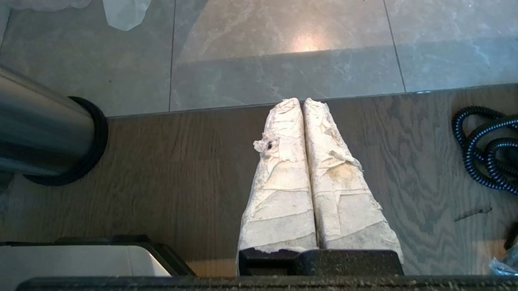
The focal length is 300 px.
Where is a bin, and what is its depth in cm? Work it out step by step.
Location: (30, 129)
Endpoints: (10, 171), (48, 88)
Size in the image = √((48 - 10)² + (171 - 88)²) = 91 px
Physical size ≈ 18.3 cm
Distance = focal length × physical size / size in the image = 300 × 18.3 / 91 = 60.3 cm
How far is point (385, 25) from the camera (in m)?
0.83
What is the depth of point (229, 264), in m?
0.66
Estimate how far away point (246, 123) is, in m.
0.76
